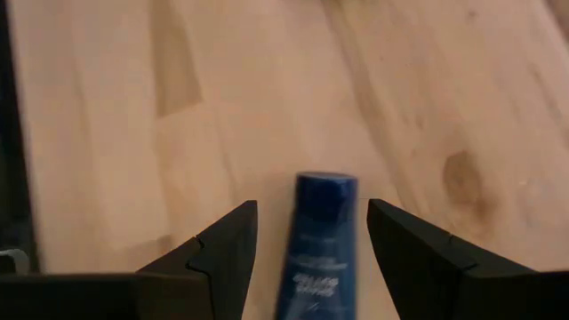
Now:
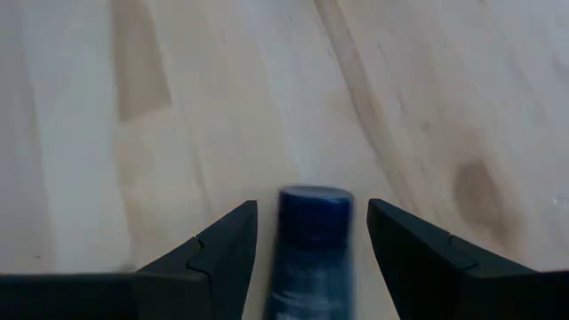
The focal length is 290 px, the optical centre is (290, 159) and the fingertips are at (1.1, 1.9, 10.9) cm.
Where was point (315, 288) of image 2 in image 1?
[325, 252]
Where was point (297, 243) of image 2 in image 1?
[311, 214]
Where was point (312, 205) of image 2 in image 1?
[323, 186]
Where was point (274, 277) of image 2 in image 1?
[291, 243]
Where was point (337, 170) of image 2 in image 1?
[343, 158]
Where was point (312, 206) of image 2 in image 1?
[323, 187]
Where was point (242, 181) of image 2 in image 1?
[263, 167]
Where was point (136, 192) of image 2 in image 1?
[173, 178]
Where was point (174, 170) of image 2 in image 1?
[206, 158]
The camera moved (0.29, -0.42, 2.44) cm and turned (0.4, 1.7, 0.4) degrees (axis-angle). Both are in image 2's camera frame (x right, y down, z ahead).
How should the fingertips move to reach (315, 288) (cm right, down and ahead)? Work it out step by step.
In image 1: (325, 252)
Lens distortion: small
Corrected for the turn = (325, 252) rotated by (-0.4, -1.7, -0.4) degrees = (317, 254)
Shift in y = 254 - 288 = -34 px
Pixels from centre = 254 - 159 = 95 px
Depth = (focal length * move down - pixels from centre * move ahead) / shift = (290 * (-0.42) - 95 * 2.44) / (-34) = (-121.8 - 231.8) / (-34) = -353.6 / (-34) = 10.4 cm
Right of the camera = (x - centre x) * depth / focal length = (315 - 290) * 10.4 / 290 = 0.9 cm
Down from the camera = (y - centre y) * depth / focal length = (288 - 159) * 10.4 / 290 = 4.6 cm
Offset = (right, down, depth) - fingertips = (0.9, 4.6, 10.4) - (1.1, 1.9, 10.9) = (-0.2, 2.7, -0.5) cm
Between the fingers? no
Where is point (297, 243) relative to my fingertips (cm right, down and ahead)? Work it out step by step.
In image 1: (311, 214)
Lens distortion: small
Corrected for the turn = (311, 214) rotated by (-0.4, -1.7, -0.4) degrees = (303, 216)
Shift in y = 216 - 243 = -27 px
Pixels from centre = 216 - 159 = 57 px
Depth = (focal length * move down - pixels from centre * move ahead) / shift = (290 * (-0.42) - 57 * 2.44) / (-27) = (-121.8 - 139.08) / (-27) = -260.88 / (-27) = 9.7 cm
Right of the camera = (x - centre x) * depth / focal length = (297 - 290) * 9.7 / 290 = 0.2 cm
Down from the camera = (y - centre y) * depth / focal length = (243 - 159) * 9.7 / 290 = 2.8 cm
Offset = (right, down, depth) - fingertips = (0.2, 2.8, 9.7) - (1.1, 1.9, 10.9) = (-0.9, 0.9, -1.2) cm
Between the fingers? yes
